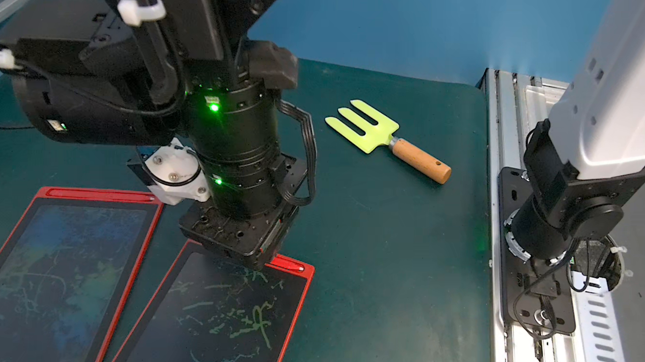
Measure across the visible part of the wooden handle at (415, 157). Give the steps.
Actual size: about 8.5 cm
Edge pixels: (391, 142), (448, 178)
Apparent size = sqrt((448 - 391)^2 + (178 - 142)^2) = 67 px
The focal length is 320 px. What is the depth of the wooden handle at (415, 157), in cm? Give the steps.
Distance from the camera = focal length * actual size / apparent size = 320 * 8.5 / 67 = 40.6 cm
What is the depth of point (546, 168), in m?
0.272
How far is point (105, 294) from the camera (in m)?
0.316
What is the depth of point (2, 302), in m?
0.307
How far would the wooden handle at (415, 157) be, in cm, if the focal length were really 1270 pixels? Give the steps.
Distance from the camera = focal length * actual size / apparent size = 1270 * 8.5 / 67 = 161.1 cm
